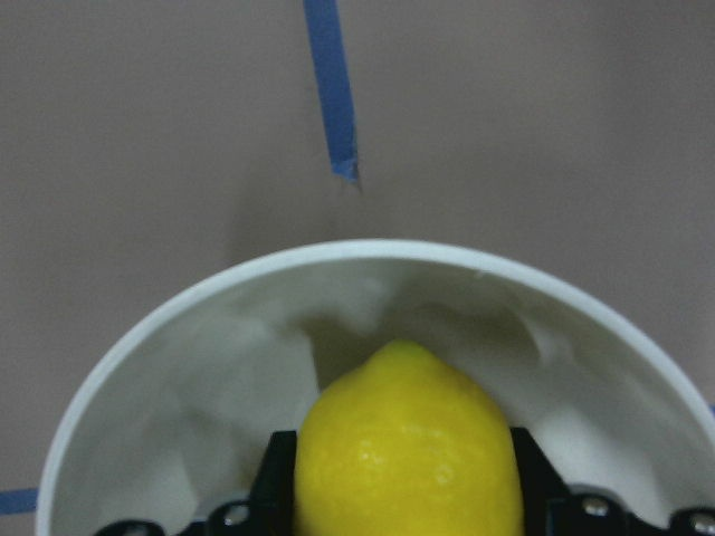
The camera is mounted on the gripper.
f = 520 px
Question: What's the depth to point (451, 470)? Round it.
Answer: 12 centimetres.

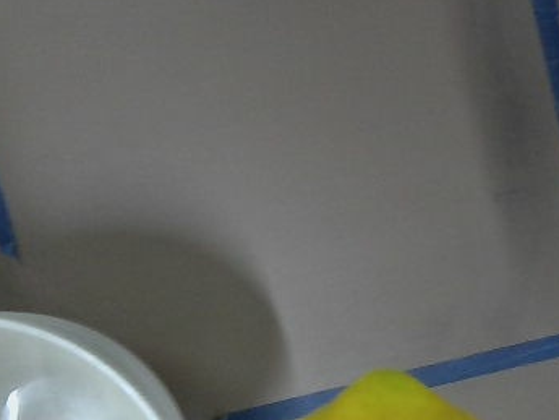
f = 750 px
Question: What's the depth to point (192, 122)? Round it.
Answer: 32 centimetres.

